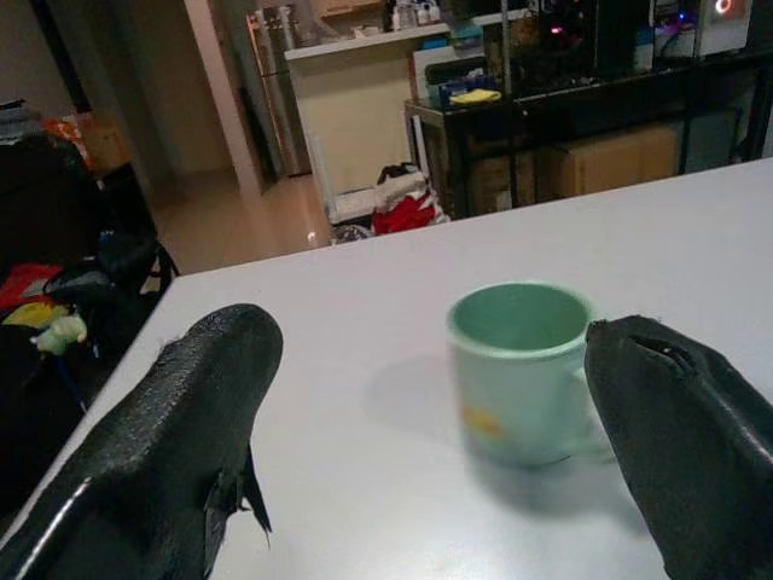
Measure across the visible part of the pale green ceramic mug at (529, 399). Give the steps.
Actual size ≈ 10.9 cm
Opposite edges: (515, 283), (538, 464)
Size in the image = √((538 - 515)² + (464 - 283)²) = 182 px
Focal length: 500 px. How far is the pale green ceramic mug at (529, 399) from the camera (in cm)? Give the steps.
Distance = focal length · actual size / size in the image = 500 · 10.9 / 182 = 29.9 cm
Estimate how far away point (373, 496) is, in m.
0.285
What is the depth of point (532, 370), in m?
0.255
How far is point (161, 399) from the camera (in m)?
0.065
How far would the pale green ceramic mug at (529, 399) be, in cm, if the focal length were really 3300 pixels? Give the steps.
Distance = focal length · actual size / size in the image = 3300 · 10.9 / 182 = 197.6 cm
